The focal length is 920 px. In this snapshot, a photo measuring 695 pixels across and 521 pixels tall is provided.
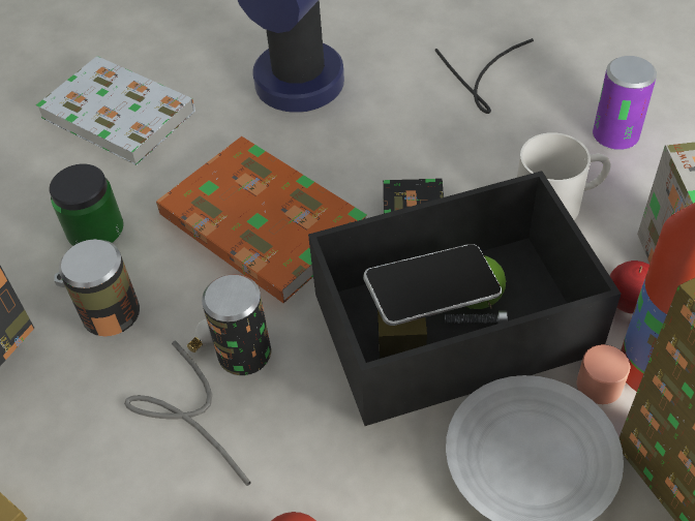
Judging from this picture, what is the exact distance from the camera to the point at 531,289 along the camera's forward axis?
116.4cm

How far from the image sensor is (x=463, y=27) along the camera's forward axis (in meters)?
1.506

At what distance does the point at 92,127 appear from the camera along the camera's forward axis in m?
1.357

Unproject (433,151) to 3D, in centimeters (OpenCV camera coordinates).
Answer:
(12.5, -15.8, 133.0)

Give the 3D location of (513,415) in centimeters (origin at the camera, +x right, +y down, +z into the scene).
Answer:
(19.0, 17.7, 105.2)

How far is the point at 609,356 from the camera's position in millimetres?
1045

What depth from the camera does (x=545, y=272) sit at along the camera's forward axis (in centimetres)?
118.0

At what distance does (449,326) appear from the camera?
1135 millimetres

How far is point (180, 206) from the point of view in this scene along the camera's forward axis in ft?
4.098

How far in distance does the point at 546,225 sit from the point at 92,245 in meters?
0.556

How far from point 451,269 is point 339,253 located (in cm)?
13.8

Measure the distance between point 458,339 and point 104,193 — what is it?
514 millimetres

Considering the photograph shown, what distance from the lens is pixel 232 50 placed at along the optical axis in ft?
4.912

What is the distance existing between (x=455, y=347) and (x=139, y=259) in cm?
47.2

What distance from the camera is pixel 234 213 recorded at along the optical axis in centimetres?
123.6

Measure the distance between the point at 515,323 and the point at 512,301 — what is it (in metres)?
0.164

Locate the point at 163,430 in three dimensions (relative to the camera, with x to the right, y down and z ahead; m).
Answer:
(-0.213, 0.198, 1.065)

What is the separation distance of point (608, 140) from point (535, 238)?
217 mm
